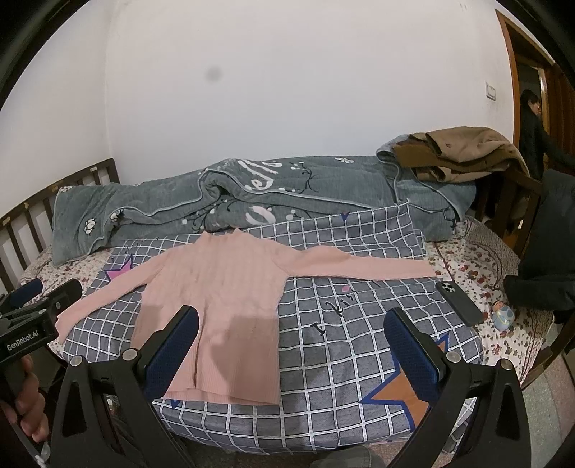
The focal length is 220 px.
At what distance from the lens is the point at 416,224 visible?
1.974 feet

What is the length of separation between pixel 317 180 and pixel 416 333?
2.285 feet

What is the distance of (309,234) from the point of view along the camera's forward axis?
656 mm

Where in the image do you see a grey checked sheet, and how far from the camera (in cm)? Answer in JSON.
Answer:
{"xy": [341, 338], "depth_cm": 35.0}

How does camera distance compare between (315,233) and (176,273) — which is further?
(315,233)

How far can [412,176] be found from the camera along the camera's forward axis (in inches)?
24.50

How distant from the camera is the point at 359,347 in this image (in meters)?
0.33

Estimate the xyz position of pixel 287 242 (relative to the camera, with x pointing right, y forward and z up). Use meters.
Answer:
(-0.013, 0.649, 0.007)

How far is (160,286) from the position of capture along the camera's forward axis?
0.48 m

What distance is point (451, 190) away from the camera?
0.57 m

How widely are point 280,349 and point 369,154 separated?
3.048 ft

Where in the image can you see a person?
(532, 133)

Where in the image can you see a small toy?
[503, 316]

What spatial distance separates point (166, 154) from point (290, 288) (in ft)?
3.36

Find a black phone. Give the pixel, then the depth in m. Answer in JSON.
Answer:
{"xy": [458, 302], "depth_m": 0.381}

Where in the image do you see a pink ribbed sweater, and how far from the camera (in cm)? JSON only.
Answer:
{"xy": [222, 288], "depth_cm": 48.1}

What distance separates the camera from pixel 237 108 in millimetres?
871

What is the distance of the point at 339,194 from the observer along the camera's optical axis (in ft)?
2.22

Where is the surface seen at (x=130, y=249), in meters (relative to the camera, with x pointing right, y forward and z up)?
(-0.548, 0.609, -0.013)

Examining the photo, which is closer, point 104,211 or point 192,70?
point 104,211

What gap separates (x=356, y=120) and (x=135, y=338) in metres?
1.11

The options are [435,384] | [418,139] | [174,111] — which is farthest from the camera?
[174,111]
